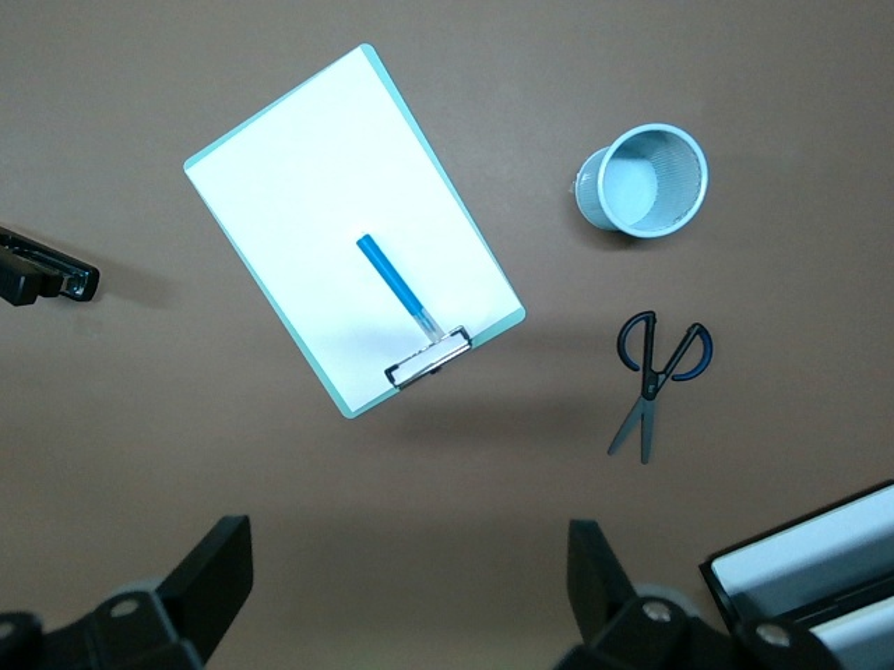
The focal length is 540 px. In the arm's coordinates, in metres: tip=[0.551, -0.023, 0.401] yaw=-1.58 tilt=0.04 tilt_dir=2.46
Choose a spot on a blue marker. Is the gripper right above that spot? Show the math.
Blue marker: at (368, 244)
Spot straight below the gripper: (446, 338)
Error right in the picture ≈ -0.076 m
Error up in the picture ≈ 0.095 m
Picture right, in the arm's axes = (cos(yaw), sin(yaw)) = (cos(-1.58), sin(-1.58)) = (-0.009, -1.000)
Picture up, in the arm's axes = (-sin(yaw), cos(yaw)) = (1.000, -0.009)
Move = error right × picture right + error up × picture up = -0.076 × (-0.009, -1.000) + 0.095 × (1.000, -0.009) = (0.096, 0.075) m
Target = tip + move = (0.551, -0.023) + (0.096, 0.075) = (0.647, 0.052) m
Distance to move = √(0.096² + 0.075²) = 0.122 m
Lined up (within 0.02 m)? 0.122 ≥ 0.02, so no
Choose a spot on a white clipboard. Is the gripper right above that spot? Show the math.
White clipboard: at (330, 166)
Spot straight below the gripper: (446, 338)
Error right in the picture ≈ -0.113 m
Error up in the picture ≈ 0.173 m
Picture right, in the arm's axes = (cos(yaw), sin(yaw)) = (cos(-1.58), sin(-1.58)) = (-0.009, -1.000)
Picture up, in the arm's axes = (-sin(yaw), cos(yaw)) = (1.000, -0.009)
Move = error right × picture right + error up × picture up = -0.113 × (-0.009, -1.000) + 0.173 × (1.000, -0.009) = (0.174, 0.111) m
Target = tip + move = (0.551, -0.023) + (0.174, 0.111) = (0.725, 0.088) m
Distance to move = √(0.174² + 0.111²) = 0.206 m
Lined up (within 0.02 m)? 0.206 ≥ 0.02, so no
